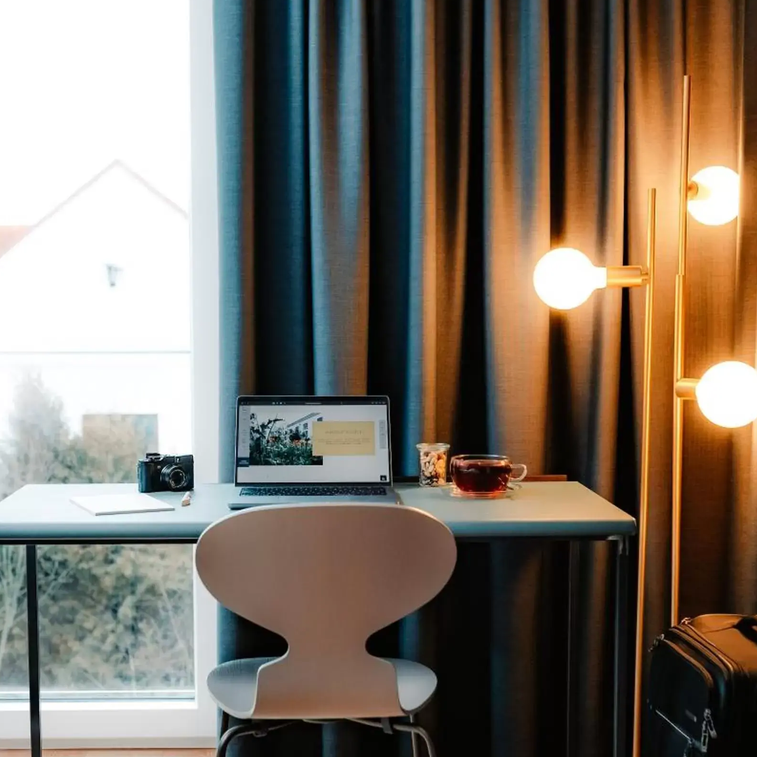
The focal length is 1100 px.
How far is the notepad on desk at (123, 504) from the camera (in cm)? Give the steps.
Opposite edges: (72, 500), (174, 506)
Real size ≈ 19.3 cm
Apparent size = √((174 - 72)² + (506 - 500)²) = 102 px
Depth = focal length · real size / apparent size = 1100 · 19.3 / 102 = 208.1 cm
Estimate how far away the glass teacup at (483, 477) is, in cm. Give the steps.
Opposite edges: (449, 473), (526, 475)
Real size ≈ 15.0 cm
Apparent size = √((526 - 449)² + (475 - 473)²) = 77 px
Depth = focal length · real size / apparent size = 1100 · 15.0 / 77 = 214.3 cm
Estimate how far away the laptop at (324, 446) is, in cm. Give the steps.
Opposite edges: (234, 455), (392, 455)
Real size ≈ 32.2 cm
Apparent size = 392 - 234 = 158 px
Depth = focal length · real size / apparent size = 1100 · 32.2 / 158 = 224.2 cm
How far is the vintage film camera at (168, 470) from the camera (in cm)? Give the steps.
Opposite edges: (137, 473), (193, 473)
Real size ≈ 11.5 cm
Apparent size = 193 - 137 = 56 px
Depth = focal length · real size / apparent size = 1100 · 11.5 / 56 = 225.9 cm
